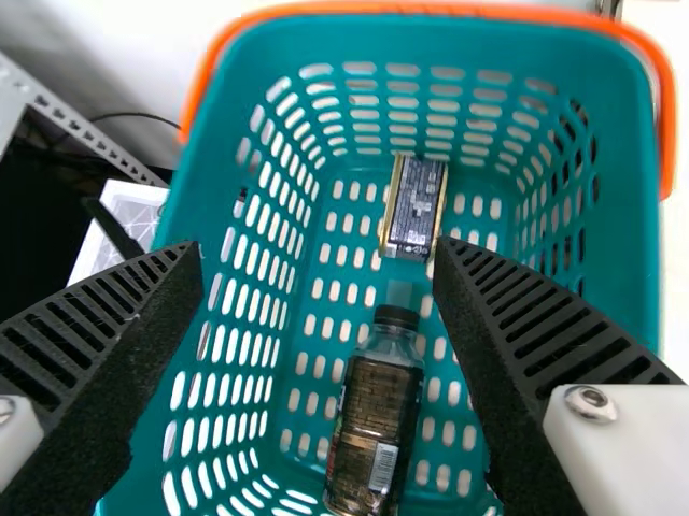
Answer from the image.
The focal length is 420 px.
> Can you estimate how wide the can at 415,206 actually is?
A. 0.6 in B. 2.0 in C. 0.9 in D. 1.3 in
B.
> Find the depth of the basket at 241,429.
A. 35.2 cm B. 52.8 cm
A.
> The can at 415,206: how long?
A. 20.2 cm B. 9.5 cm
B.
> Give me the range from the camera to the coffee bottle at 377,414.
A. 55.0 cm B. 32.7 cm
B.
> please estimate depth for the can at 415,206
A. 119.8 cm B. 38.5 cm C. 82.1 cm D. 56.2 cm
B.
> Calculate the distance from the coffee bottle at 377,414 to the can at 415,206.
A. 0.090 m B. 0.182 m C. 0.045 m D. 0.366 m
B.
